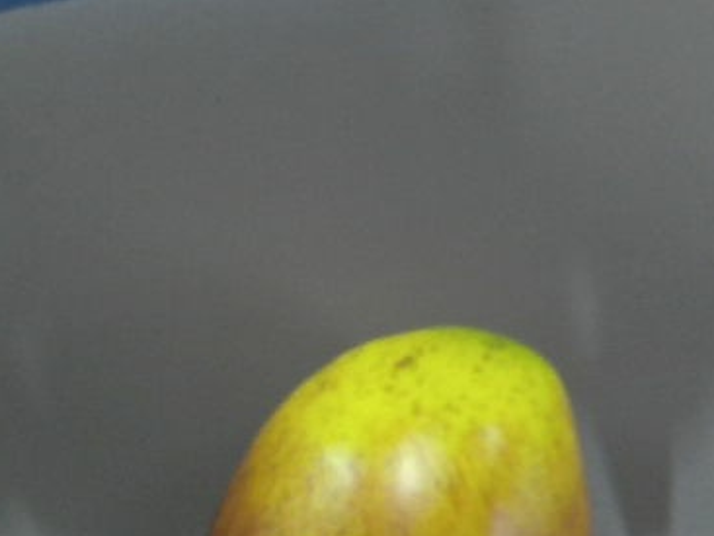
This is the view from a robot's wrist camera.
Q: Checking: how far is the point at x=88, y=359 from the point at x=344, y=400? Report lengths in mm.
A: Measured in 3D, the distance from the point at x=88, y=359 to the point at x=344, y=400 is 56 mm.
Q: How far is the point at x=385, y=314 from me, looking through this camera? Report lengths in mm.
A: The point at x=385, y=314 lies at roughly 160 mm from the camera.
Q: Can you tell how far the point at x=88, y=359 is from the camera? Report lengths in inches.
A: The point at x=88, y=359 has a depth from the camera of 6.2 in.
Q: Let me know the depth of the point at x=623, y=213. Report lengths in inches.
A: The estimated depth of the point at x=623, y=213 from the camera is 6.3 in.
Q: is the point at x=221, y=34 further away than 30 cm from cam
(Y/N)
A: N
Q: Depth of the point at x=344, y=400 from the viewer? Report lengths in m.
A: The point at x=344, y=400 sits 0.125 m from the camera.
